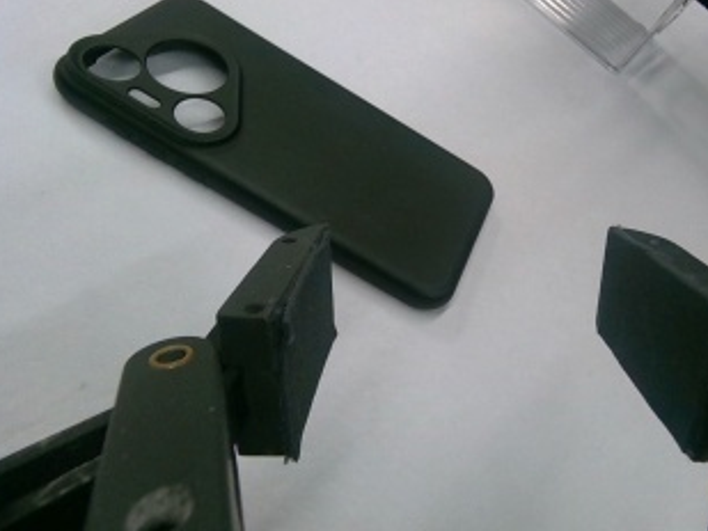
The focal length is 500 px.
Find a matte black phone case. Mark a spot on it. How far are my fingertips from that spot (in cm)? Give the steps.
Where the fingertips would meet: pixel (461, 265), depth ≈ 11.2 cm
Matte black phone case: pixel (310, 156), depth ≈ 19.4 cm
Forward = object depth − fingertip depth = 19.4 − 11.2 = 8.2 cm
Right of the fingertips ≈ -5.1 cm
Down from the fingertips ≈ -4.1 cm
Total distance = √(forward² + right² + down²) = √(8.2² + (-5.1)² + (-4.1)²) = 10.5 cm
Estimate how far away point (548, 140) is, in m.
0.276
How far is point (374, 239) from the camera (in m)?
0.187
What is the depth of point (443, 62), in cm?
27.6
